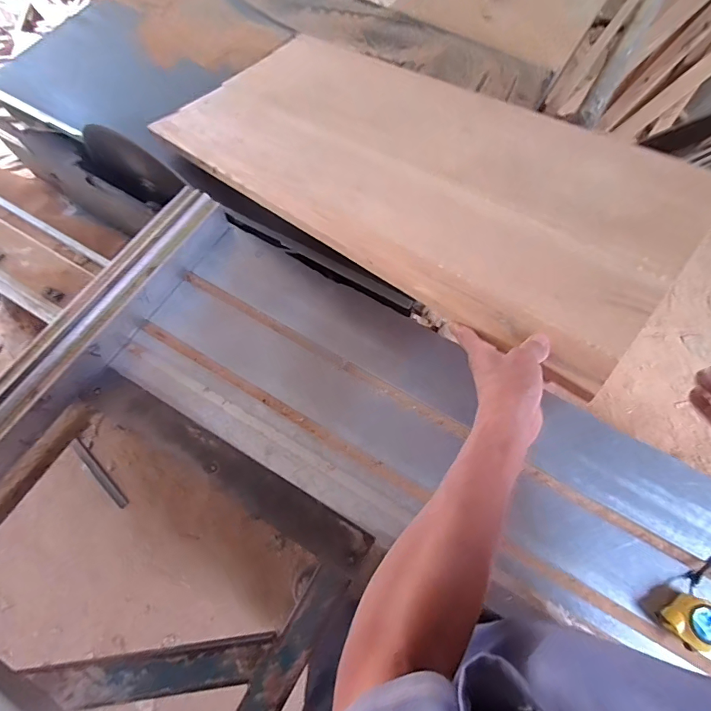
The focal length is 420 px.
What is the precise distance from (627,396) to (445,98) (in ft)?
4.289

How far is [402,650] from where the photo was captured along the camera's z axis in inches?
11.17

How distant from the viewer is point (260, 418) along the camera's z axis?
2.002 feet

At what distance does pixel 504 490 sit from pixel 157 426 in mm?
479

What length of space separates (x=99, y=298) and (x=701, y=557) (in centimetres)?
89.7

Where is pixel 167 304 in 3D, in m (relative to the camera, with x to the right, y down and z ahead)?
(-0.299, -0.080, 0.683)

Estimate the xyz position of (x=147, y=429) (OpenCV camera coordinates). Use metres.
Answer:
(-0.296, 0.107, 0.609)

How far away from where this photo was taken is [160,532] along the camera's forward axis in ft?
4.398

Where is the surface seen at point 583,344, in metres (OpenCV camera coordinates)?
(0.246, -0.011, 0.440)

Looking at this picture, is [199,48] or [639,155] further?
[199,48]

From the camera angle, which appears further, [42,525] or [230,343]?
[42,525]

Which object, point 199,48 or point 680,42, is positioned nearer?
point 199,48

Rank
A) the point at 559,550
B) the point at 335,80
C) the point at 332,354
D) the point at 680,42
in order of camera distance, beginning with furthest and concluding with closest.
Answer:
1. the point at 680,42
2. the point at 335,80
3. the point at 332,354
4. the point at 559,550

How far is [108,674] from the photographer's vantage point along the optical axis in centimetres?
53.6

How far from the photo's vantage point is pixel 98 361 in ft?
2.121

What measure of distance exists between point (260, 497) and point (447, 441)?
0.893 feet

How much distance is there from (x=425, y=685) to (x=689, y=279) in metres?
1.875

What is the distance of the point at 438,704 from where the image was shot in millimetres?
225

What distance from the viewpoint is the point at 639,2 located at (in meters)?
0.991

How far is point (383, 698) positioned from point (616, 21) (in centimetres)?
136.8

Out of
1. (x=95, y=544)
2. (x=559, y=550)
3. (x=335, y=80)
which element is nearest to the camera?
(x=559, y=550)

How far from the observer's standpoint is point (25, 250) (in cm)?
81.1

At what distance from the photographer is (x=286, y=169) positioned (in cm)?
66.7
